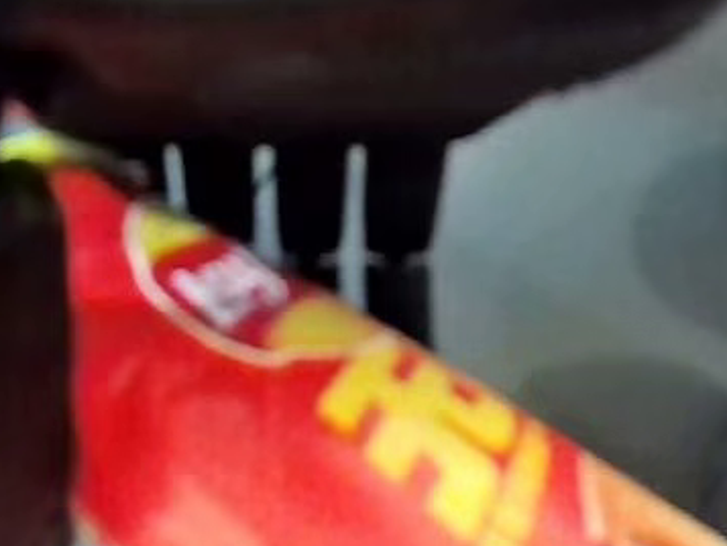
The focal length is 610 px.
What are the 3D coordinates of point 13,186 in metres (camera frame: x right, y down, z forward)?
(-0.034, -0.008, 0.057)

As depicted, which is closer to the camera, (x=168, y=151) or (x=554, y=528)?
(x=554, y=528)

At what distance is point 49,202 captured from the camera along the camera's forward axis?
2.47 inches

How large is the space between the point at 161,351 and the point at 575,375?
190mm

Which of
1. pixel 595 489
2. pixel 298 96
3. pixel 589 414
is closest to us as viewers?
pixel 298 96

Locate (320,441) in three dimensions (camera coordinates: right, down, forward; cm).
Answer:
(-0.6, 2.2, 7.9)

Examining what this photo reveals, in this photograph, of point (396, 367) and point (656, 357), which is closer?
point (396, 367)

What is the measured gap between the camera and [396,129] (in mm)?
72

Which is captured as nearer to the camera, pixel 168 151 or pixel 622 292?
pixel 168 151

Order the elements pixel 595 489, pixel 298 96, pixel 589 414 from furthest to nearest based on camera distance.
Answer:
1. pixel 589 414
2. pixel 595 489
3. pixel 298 96

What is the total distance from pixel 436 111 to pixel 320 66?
0.016 metres

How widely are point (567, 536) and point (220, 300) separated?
5.4 cm

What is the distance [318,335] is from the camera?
0.089 m

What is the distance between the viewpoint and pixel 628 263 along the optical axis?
241 mm

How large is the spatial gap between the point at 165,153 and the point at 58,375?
0.174 ft

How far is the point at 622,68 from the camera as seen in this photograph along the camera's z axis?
0.063 metres

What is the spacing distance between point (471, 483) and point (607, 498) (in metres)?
0.019

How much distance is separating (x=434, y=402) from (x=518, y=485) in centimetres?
1.5

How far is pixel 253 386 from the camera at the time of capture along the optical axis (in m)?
0.082

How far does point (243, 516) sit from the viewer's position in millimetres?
75

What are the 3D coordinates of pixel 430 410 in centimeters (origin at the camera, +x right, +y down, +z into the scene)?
(0.9, 1.9, 8.5)

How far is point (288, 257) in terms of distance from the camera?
13.6 centimetres

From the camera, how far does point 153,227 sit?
0.093m
